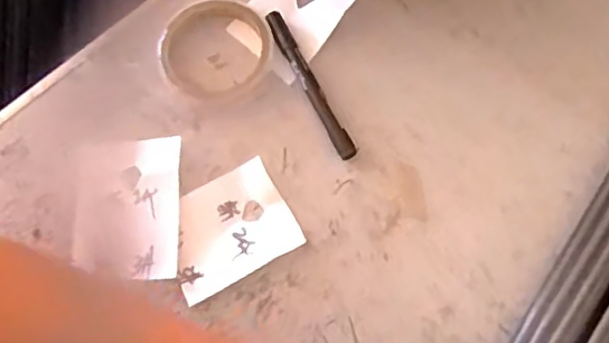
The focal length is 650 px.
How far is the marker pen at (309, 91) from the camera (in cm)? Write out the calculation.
Edges: (269, 13), (351, 158)
Real span parallel to the image plane: about 13.5 cm
Apparent span = sqrt((351 - 269)^2 + (158 - 13)^2) = 167 px
Distance = focal length * real span / apparent span = 650 * 13.5 / 167 = 52.5 cm
